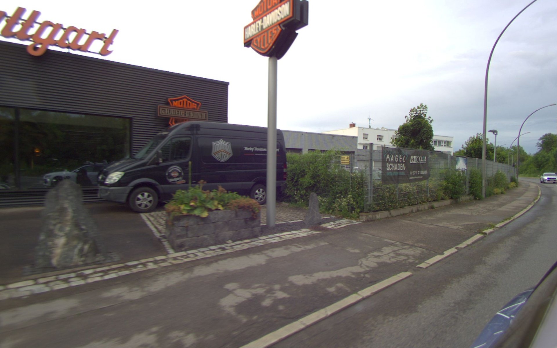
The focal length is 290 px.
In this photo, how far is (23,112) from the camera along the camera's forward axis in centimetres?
1000

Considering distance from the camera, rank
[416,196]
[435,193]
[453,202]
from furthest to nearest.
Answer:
[453,202] > [435,193] > [416,196]

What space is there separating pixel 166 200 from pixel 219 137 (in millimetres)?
3888

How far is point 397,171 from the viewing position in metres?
8.96

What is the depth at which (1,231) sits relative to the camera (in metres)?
5.41

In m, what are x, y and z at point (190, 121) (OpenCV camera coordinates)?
(-2.49, -1.39, 8.48)

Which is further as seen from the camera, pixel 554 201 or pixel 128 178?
pixel 554 201

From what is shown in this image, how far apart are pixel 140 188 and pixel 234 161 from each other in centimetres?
283

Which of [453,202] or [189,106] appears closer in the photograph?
[189,106]

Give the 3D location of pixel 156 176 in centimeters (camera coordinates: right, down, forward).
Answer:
(-321, 16, 784)

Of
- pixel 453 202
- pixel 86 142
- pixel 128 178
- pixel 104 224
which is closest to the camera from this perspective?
pixel 104 224

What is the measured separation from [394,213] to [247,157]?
15.9 ft

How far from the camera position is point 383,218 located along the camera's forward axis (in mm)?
8160

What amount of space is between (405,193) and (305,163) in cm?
348

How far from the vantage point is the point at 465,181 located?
13946 millimetres

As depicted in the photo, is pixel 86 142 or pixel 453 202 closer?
pixel 453 202

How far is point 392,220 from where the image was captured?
8.01 metres

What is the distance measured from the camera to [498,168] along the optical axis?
20.6 metres

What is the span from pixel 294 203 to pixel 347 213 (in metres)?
2.34

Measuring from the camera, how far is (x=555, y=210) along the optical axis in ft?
38.1

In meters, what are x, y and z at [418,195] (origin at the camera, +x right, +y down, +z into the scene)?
(5.04, 0.85, 10.10)

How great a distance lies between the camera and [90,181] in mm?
9057

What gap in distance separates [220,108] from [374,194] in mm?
6448
